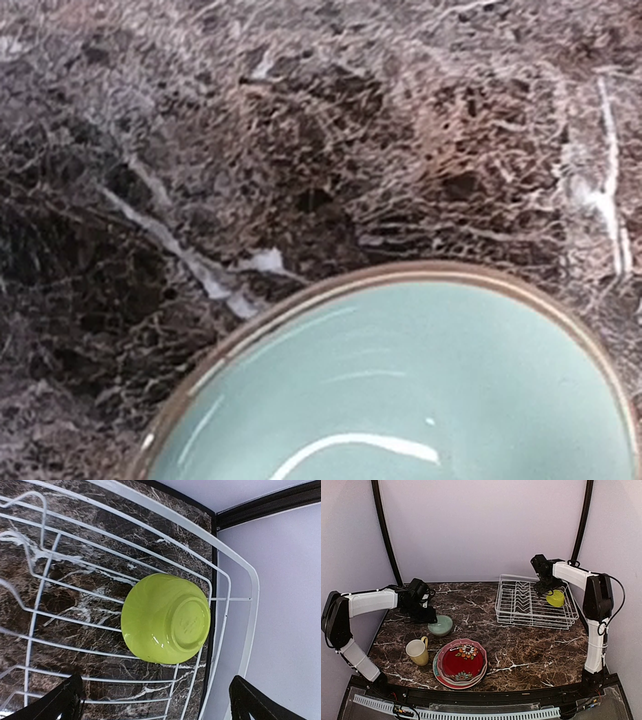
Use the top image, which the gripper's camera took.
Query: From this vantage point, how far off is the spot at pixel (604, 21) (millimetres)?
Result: 216 millimetres
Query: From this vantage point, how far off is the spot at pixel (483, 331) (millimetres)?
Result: 124 millimetres
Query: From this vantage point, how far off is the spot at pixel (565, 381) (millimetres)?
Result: 125 millimetres
